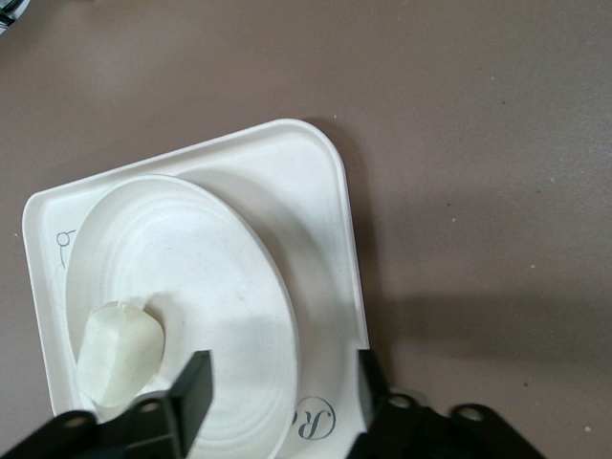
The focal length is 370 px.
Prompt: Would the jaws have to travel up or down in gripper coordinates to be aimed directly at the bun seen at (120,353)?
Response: Down.

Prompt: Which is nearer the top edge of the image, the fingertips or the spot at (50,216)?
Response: The spot at (50,216).

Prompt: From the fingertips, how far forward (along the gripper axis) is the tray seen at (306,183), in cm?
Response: 4.8 cm.

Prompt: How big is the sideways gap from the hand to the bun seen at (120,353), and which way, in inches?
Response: 4.2 in to the left.

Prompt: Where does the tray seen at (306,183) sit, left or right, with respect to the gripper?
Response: Right.

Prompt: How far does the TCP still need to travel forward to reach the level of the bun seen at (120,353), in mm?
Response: 66 mm.

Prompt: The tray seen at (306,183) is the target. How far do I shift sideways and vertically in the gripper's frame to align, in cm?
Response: 1.0 cm to the right; 8.1 cm up.

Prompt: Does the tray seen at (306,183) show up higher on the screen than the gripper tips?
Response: Yes.

